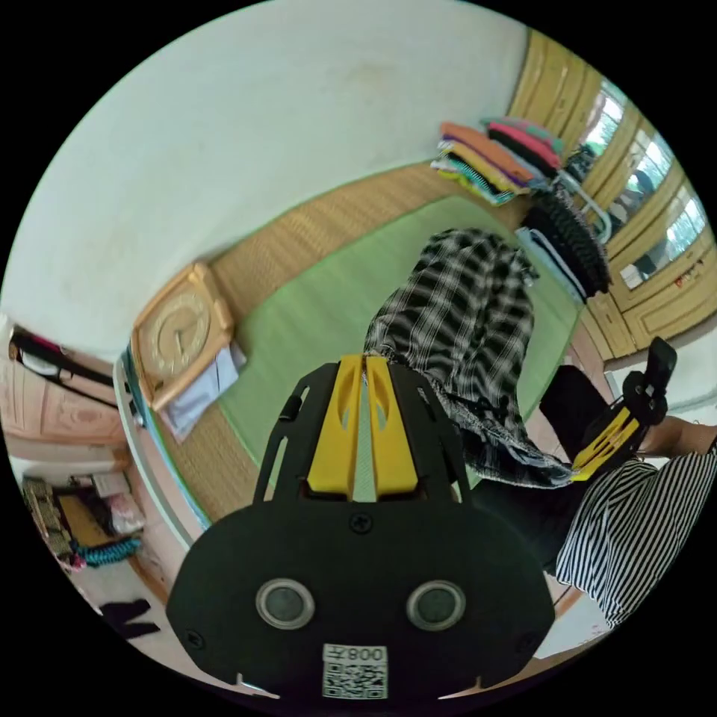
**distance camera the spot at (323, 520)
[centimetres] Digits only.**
4.7

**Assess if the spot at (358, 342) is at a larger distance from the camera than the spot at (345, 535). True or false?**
True.

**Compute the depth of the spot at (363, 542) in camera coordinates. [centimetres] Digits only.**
4.2

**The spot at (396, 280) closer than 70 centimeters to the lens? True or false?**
True.

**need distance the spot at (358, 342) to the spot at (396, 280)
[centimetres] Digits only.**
18.9

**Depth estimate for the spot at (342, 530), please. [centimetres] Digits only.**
4.5

